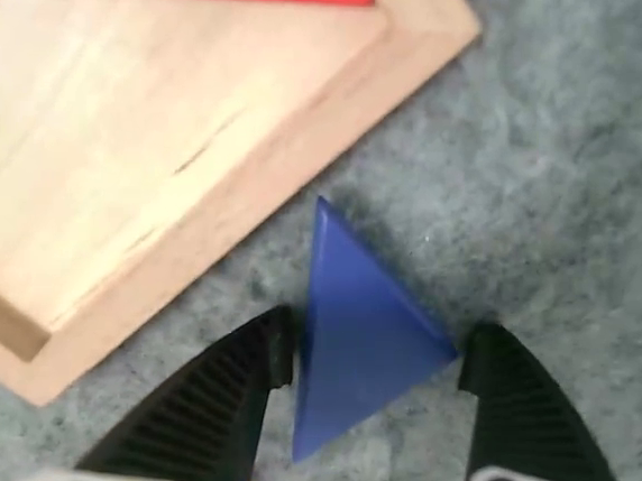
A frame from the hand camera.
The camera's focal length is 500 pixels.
- Check if the blue triangle at pixel (x=356, y=331) is closer to camera than point (x=104, y=6).
- no
- which one closer to camera, the wooden tray at pixel (x=300, y=164) or point (x=595, y=315)? Tell me briefly.
- Going with the wooden tray at pixel (x=300, y=164).
- Is point (x=630, y=345) less than 20 centimetres away from where the picture was taken?
- yes
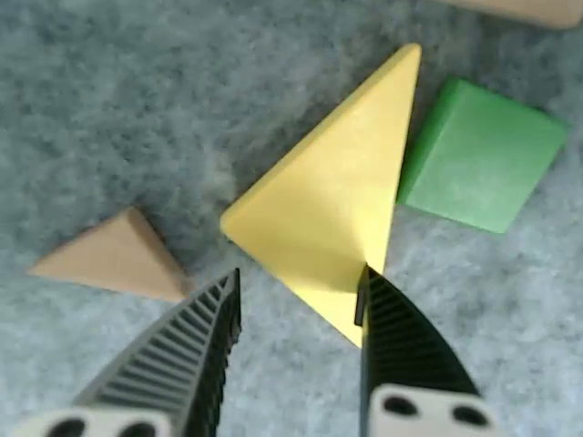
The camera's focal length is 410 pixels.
- Check if point (x=244, y=381) is closer to camera than point (x=23, y=95).
- no
- which one closer to camera, point (x=201, y=207) or point (x=445, y=386)? Tell me briefly.
- Going with point (x=445, y=386).
- Is the yellow triangle at pixel (x=337, y=191) less than 20 centimetres away from where the picture was taken?
- yes
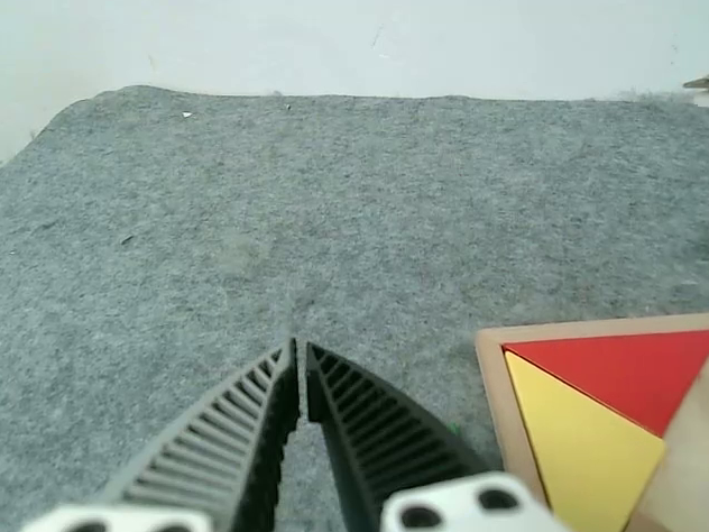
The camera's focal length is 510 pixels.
- Check if point (x=681, y=422) is closer to camera than point (x=389, y=124).
- yes
- which one closer to camera, point (x=229, y=21) or the tray at pixel (x=491, y=368)? Tell me briefly.
- Going with the tray at pixel (x=491, y=368).
- Is point (x=471, y=506) less than 6 centimetres away from where the picture was taken?
- no
